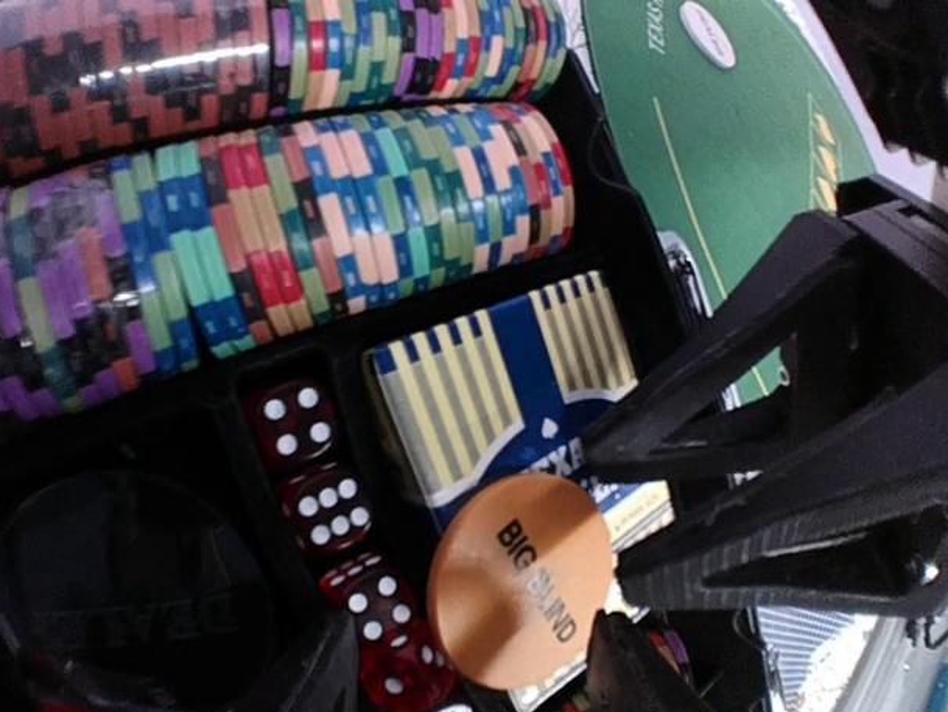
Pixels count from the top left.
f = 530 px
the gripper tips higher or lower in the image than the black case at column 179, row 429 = lower
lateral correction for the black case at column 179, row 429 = left
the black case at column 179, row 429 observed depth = 9.0 centimeters
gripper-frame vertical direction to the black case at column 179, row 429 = up
